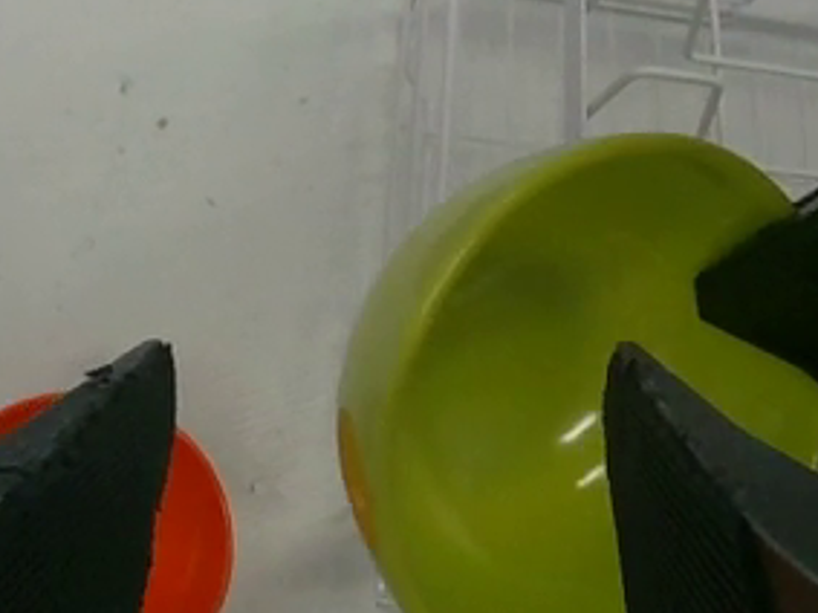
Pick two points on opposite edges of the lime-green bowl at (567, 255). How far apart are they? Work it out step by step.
Real size ≈ 10.7 cm
Edges: (402, 605), (761, 174)
Apparent size = √((761 − 402)² + (605 − 174)²) = 561 px
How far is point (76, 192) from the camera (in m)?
0.528
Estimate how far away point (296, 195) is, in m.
0.552
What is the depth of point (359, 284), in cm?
54.3
